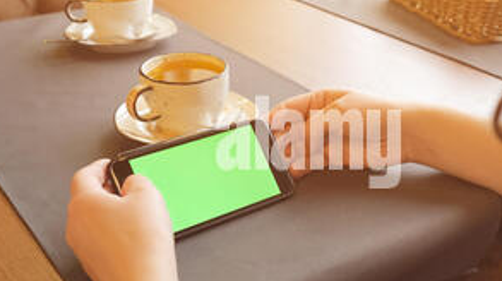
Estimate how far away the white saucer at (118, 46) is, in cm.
92.1
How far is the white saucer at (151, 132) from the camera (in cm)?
70.4
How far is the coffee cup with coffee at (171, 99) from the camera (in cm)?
67.2
